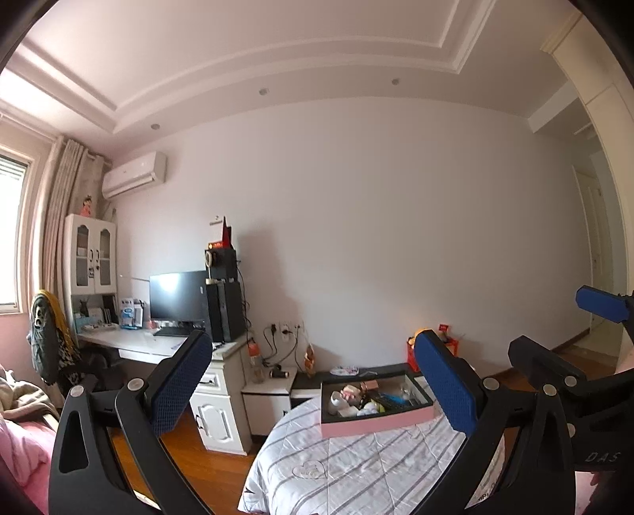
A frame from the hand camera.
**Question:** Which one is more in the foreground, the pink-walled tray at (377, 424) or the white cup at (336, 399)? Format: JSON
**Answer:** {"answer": "pink-walled tray"}

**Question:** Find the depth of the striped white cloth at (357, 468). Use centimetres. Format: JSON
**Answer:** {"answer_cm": 34.0}

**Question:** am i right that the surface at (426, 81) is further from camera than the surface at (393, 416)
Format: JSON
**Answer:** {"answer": true}

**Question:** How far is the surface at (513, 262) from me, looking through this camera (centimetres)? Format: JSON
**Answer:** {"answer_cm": 154.5}

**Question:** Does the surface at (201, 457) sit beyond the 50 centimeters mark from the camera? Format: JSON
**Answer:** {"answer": true}

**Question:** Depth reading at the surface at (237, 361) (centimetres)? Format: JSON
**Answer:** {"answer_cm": 130.7}

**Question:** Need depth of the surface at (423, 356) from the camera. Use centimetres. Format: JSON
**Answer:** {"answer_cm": 9.4}

